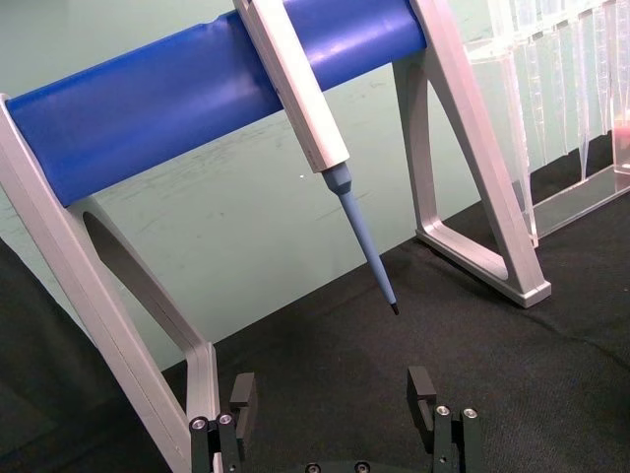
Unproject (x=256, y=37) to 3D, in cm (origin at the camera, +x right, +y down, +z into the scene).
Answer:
(-3.5, -11.3, 22.7)

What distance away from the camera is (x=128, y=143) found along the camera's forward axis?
0.242 meters

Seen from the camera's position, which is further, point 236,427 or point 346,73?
point 346,73

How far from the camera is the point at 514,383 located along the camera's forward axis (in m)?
0.248

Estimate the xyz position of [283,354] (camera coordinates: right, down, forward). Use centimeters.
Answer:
(-3.1, 11.5, 35.9)

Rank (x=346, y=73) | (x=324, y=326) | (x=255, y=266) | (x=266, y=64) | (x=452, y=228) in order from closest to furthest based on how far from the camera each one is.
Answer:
(x=266, y=64)
(x=346, y=73)
(x=324, y=326)
(x=452, y=228)
(x=255, y=266)

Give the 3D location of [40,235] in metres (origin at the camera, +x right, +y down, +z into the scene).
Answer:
(-0.166, 0.003, 0.231)

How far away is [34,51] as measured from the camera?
535mm

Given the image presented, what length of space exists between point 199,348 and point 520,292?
0.294 m

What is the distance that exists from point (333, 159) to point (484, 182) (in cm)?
12.2

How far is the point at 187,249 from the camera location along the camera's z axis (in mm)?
660

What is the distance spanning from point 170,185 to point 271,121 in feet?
0.641

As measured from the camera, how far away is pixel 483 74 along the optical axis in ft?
2.451

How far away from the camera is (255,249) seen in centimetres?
69.5

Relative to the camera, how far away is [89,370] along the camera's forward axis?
58.3 cm

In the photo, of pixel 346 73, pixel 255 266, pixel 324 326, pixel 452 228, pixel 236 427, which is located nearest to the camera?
pixel 236 427

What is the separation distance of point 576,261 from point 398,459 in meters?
0.223

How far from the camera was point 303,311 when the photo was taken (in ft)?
1.334

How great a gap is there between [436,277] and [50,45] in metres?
0.598

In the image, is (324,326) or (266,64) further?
(324,326)

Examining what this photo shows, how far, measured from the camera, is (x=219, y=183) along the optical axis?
648 millimetres

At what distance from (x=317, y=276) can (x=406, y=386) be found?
18.60 inches

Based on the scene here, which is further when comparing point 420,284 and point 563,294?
point 420,284
